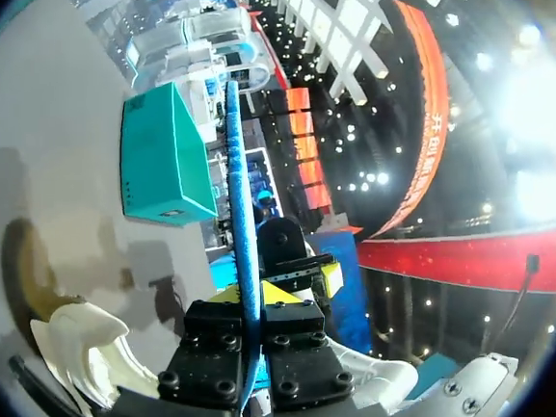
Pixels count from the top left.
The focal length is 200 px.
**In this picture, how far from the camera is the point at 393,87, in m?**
3.712 m

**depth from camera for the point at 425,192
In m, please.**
3.813 m

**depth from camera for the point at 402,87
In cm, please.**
348.5 cm

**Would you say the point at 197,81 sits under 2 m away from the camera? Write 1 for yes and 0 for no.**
0

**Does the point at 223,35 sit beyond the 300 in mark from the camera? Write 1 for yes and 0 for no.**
0

